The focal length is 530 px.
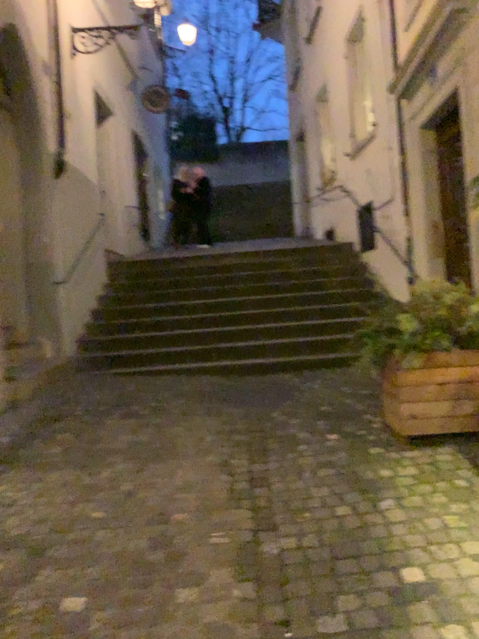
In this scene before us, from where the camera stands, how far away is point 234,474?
308 cm

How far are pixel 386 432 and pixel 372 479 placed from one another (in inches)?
25.4

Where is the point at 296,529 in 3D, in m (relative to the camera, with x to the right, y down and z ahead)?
(0.27, 0.99, 2.45)

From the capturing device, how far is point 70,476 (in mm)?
3180

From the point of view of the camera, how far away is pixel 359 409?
13.0ft

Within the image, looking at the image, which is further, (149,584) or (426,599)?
(149,584)

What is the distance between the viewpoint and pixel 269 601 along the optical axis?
199 cm

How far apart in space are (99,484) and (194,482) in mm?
547

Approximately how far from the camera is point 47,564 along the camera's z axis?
7.53ft

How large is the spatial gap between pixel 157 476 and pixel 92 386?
2034mm

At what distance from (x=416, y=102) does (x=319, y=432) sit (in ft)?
9.71

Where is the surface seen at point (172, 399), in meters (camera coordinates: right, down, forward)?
(-0.57, 0.75, 4.60)

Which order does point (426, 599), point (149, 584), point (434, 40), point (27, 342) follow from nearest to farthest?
point (426, 599), point (149, 584), point (434, 40), point (27, 342)

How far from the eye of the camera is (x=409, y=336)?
316 centimetres

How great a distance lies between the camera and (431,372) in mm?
3047

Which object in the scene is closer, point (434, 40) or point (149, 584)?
point (149, 584)

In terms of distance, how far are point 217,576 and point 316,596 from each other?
41 cm

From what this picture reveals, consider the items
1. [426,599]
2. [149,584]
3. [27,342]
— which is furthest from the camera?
[27,342]

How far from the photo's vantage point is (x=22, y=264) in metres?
4.55

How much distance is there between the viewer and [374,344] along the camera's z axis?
10.8 feet

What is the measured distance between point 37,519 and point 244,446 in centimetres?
133

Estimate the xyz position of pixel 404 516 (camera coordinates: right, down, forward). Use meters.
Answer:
(0.75, 0.92, 2.40)
